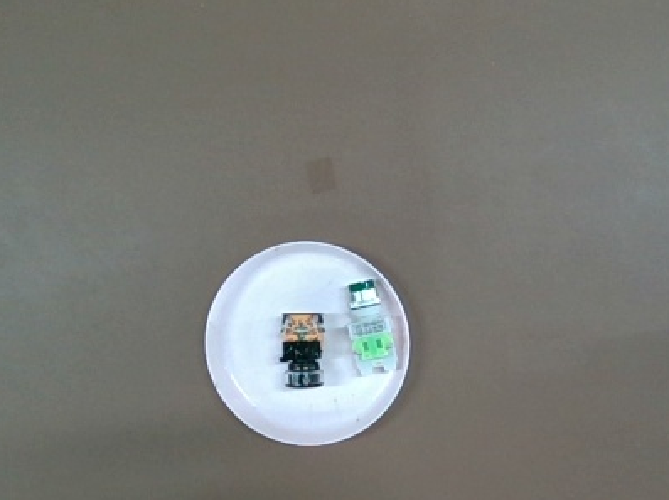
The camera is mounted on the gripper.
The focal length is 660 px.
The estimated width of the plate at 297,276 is 0.185 meters.
